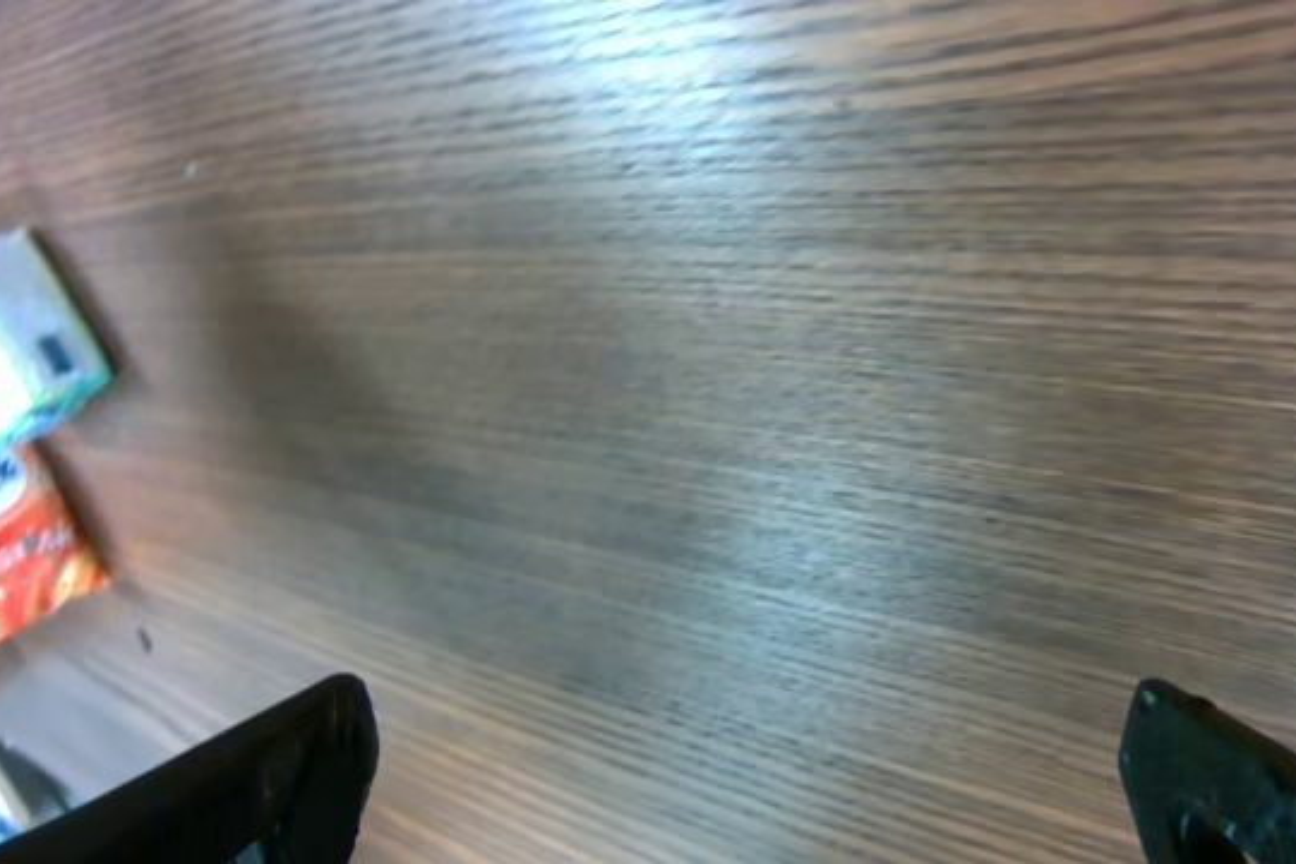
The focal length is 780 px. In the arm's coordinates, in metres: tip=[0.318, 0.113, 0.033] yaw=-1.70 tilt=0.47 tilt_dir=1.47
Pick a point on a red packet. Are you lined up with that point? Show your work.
Red packet: pixel (44, 565)
Where the gripper would land: (874, 532)
Gap right in the image ≈ -0.343 m
Gap up in the image ≈ -0.113 m
Image right, in the arm's axes = (cos(yaw), sin(yaw)) = (cos(-1.70), sin(-1.70)) = (-0.129, -0.992)
Image up, in the arm's axes = (-sin(yaw), cos(yaw)) = (0.992, -0.129)
Move = gap right × image right + gap up × image up = -0.343 × (-0.129, -0.992) + (-0.113) × (0.992, -0.129) = (-0.068, 0.355) m
Target = tip + move = (0.318, 0.113) + (-0.068, 0.355) = (0.250, 0.468) m
Length of the move = √((-0.068)² + 0.355²) = 0.361 m
Lined up (within 0.02 m)? 0.361 ≥ 0.02, so no
